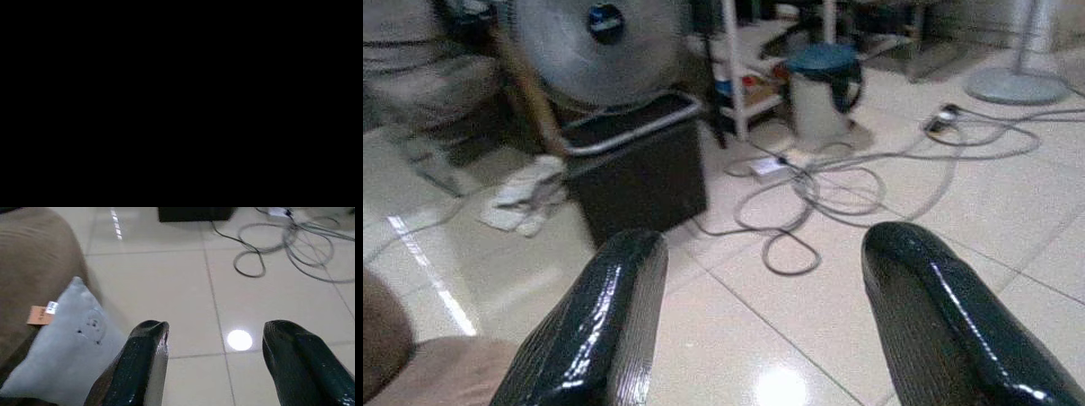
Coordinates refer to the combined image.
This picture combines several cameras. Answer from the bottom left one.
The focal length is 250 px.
Judging by the image, how wide do you think the small orange tag near x=40, y=314 is? I need it in inches. A rough figure will do.
Maybe 2 inches.

From where this photo was taken, how far away is the small orange tag near x=40, y=314? I need it in inches. A rough figure will do.
Its depth is about 21 inches.

If you measured straight from the grey pillow near x=70, y=350 to the small orange tag near x=40, y=314 with a ruler, what would you get? I need it in inches. A rough figure will do.
I'd say 4 inches.

